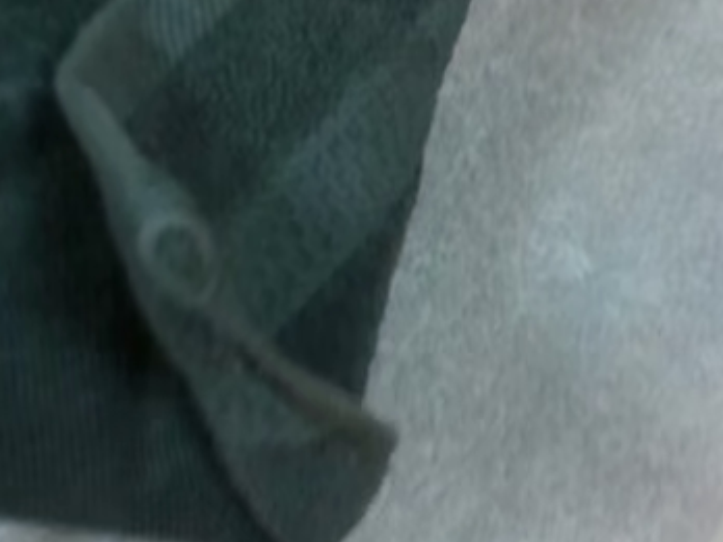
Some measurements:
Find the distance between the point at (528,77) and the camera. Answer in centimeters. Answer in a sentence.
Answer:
From the viewpoint of this photo, the point at (528,77) is 32.0 centimeters away.
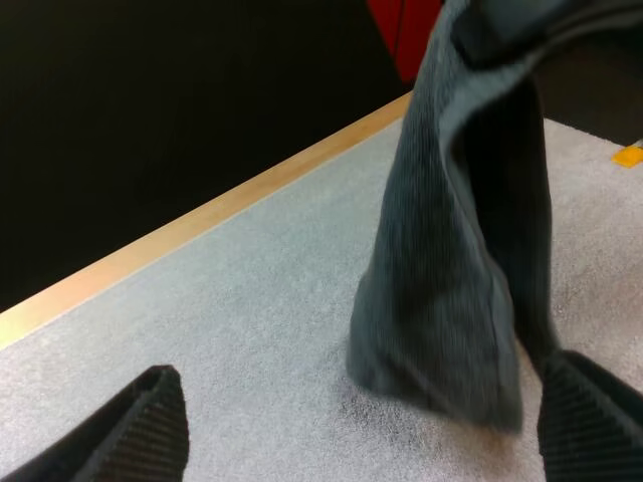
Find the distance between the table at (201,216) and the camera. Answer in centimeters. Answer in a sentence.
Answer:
From the viewpoint of this photo, the table at (201,216) is 71.6 centimeters away.
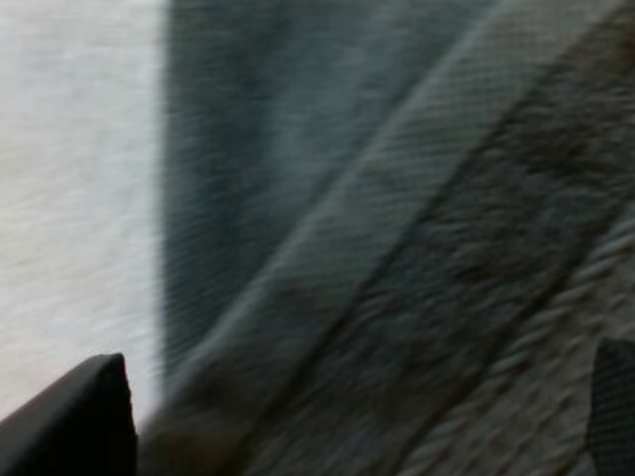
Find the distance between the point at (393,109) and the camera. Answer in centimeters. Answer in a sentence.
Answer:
From the viewpoint of this photo, the point at (393,109) is 17.3 centimeters away.
